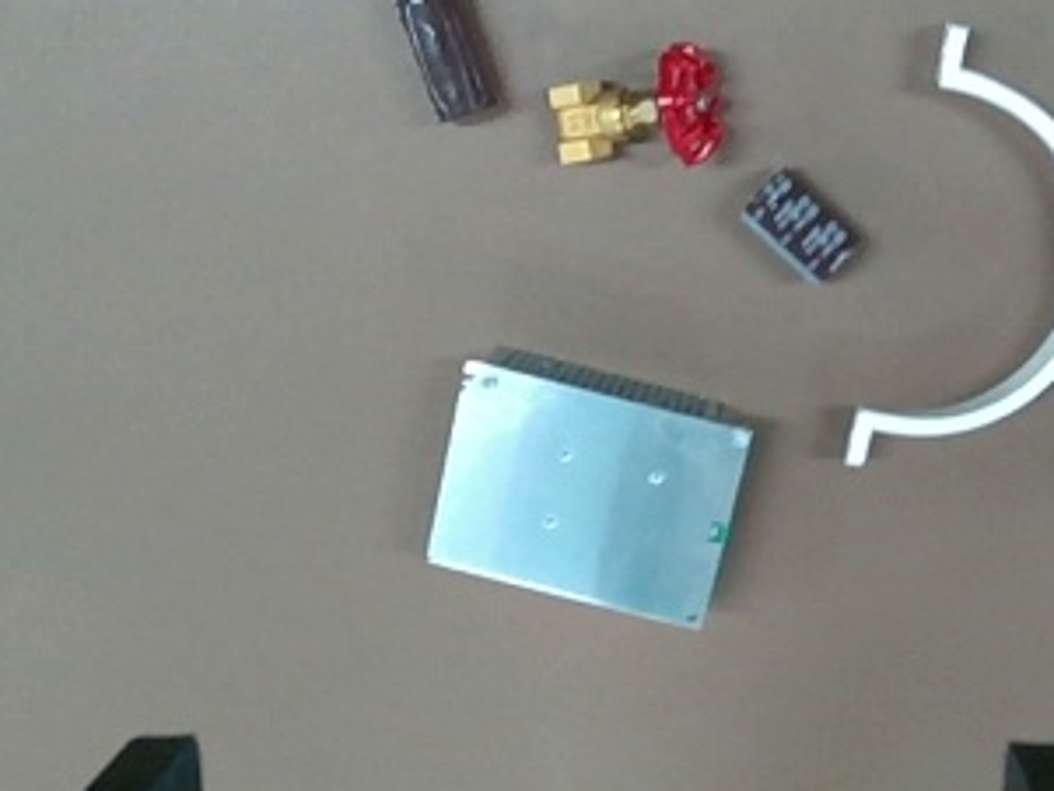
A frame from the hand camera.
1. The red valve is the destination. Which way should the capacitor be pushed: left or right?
right
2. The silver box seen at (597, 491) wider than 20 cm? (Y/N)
N
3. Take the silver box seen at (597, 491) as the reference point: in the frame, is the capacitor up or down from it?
up
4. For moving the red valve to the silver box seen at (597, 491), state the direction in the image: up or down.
down
